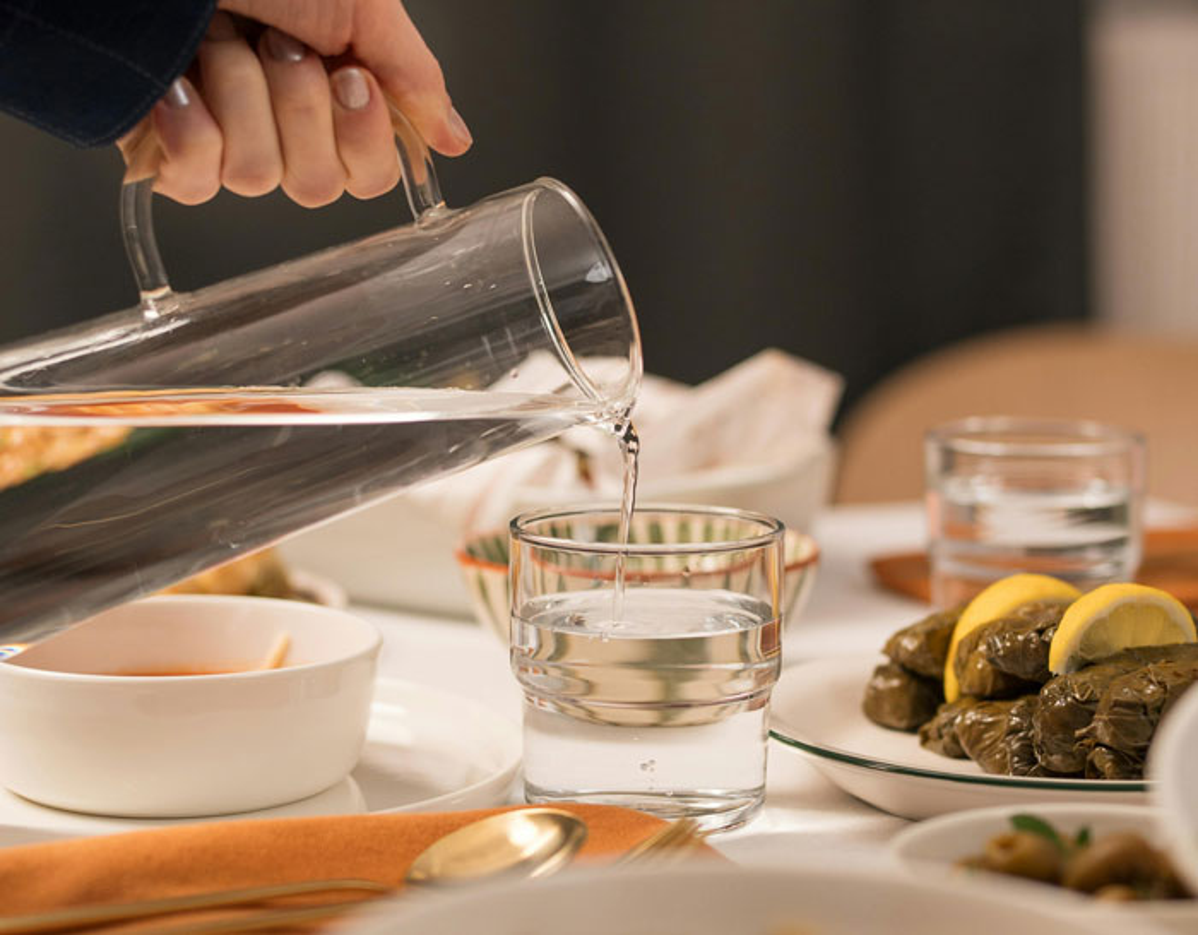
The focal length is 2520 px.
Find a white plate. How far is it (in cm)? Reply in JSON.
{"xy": [901, 756], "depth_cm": 83.3}
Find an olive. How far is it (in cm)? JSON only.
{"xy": [1114, 863], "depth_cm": 62.2}
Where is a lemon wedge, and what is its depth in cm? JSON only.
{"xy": [1118, 624], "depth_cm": 79.5}
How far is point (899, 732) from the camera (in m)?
0.860
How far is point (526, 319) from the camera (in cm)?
79.8
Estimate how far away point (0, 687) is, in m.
0.774
